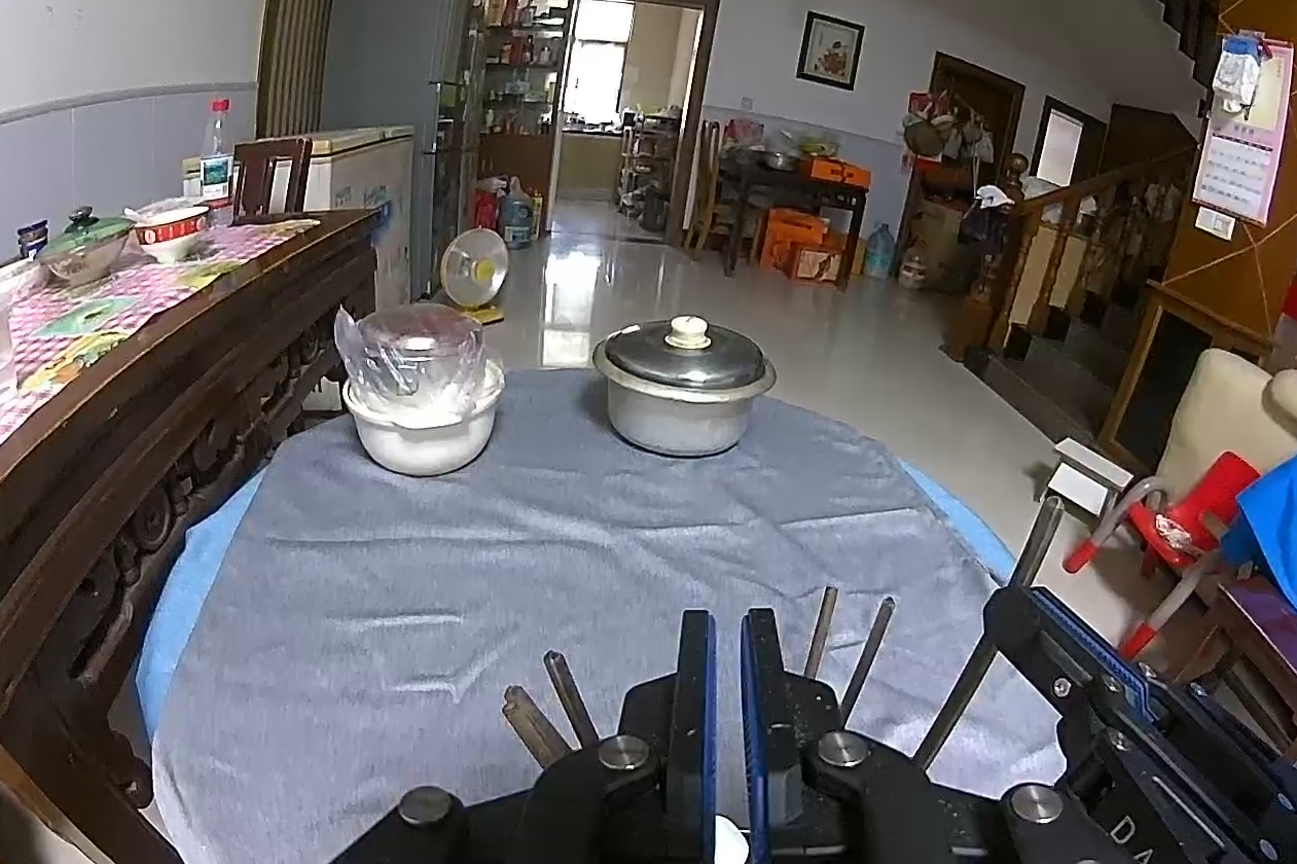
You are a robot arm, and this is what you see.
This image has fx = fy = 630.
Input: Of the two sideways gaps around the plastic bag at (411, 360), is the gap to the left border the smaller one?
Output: Yes
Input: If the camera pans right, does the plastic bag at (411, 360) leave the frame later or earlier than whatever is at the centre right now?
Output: Earlier
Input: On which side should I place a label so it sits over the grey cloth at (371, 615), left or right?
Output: Left
